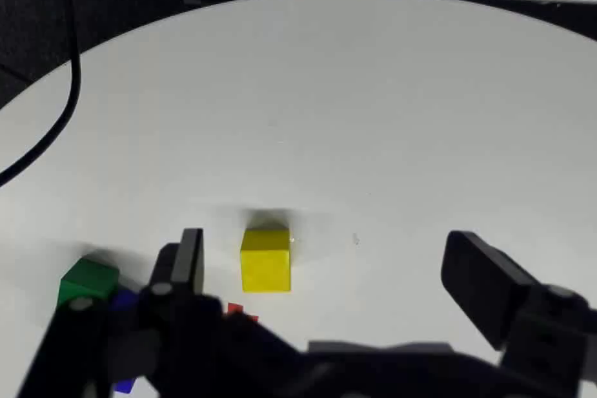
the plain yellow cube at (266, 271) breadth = 1.9 inches
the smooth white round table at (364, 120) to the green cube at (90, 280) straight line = 13.4 inches
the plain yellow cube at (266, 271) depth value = 17.6 inches
